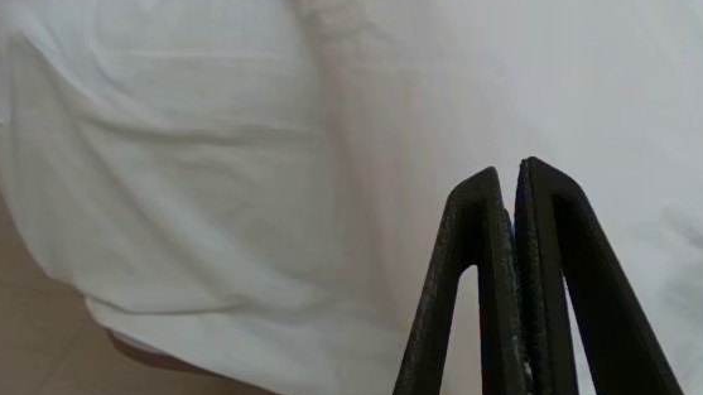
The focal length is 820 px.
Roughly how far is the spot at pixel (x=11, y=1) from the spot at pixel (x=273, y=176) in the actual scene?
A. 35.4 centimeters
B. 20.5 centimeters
B

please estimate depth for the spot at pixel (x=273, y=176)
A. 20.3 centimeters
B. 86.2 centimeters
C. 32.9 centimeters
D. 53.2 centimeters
D

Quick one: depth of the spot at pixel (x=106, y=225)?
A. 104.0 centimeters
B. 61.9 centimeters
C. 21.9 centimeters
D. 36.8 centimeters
B

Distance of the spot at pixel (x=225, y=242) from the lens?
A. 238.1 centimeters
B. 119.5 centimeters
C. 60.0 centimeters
C

